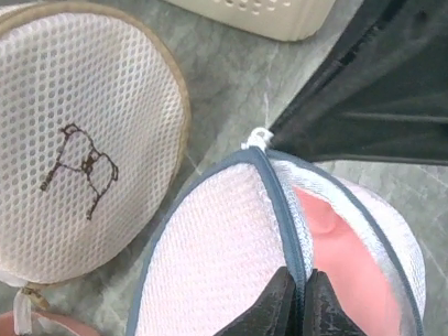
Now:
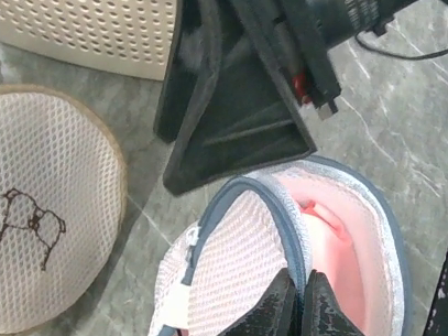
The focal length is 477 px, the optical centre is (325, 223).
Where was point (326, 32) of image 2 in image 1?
moved
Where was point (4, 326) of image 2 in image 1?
[39, 275]
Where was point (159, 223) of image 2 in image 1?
hidden
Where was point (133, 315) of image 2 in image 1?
hidden
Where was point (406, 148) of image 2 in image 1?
out of view
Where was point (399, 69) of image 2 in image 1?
out of view
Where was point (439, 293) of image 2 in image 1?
out of view
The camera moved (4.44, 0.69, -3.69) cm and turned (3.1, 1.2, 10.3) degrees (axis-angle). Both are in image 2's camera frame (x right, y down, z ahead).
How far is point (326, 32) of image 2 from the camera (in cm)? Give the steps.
Same point in image 1: it moved, so can't triangulate
Estimated depth ≈ 20.9 cm
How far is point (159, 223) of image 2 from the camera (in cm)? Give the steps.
Same point in image 1: hidden, so can't triangulate
Estimated depth ≈ 40.3 cm
